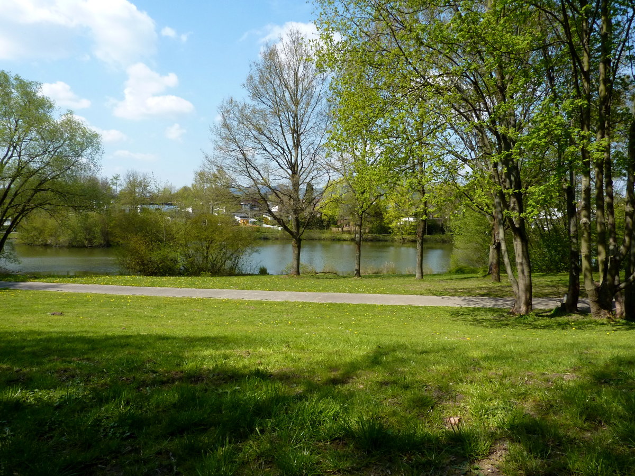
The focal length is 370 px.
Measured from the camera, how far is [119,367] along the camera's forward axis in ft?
13.8

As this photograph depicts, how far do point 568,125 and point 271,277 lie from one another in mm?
17470

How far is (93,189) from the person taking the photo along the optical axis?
2508 centimetres

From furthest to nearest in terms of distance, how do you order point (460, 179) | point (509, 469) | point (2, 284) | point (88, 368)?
point (2, 284) > point (460, 179) > point (88, 368) > point (509, 469)

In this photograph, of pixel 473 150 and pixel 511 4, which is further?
pixel 473 150

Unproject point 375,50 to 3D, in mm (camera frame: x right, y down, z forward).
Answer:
(1752, -5620, 11156)

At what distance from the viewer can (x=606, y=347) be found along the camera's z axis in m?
6.30

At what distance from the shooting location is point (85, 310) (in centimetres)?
1113

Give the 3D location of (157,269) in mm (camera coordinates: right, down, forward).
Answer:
(-11507, 2271, 26859)

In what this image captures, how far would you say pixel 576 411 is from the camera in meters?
3.05

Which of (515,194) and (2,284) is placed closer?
(515,194)

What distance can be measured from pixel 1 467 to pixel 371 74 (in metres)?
12.0

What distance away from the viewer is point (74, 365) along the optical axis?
4352 mm

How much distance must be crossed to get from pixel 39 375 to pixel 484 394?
4497 millimetres

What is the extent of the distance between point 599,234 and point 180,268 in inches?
978

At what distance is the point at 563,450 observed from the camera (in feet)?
8.45

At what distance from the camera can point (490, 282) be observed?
793 inches

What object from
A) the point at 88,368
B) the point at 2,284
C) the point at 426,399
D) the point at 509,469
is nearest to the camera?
the point at 509,469

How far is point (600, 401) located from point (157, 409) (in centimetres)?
380

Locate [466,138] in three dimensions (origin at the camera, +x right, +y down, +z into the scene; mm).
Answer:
(5728, -3815, 14320)

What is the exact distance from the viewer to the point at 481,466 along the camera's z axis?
248 centimetres

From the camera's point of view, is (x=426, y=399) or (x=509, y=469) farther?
(x=426, y=399)

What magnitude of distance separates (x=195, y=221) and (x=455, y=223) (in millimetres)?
19528
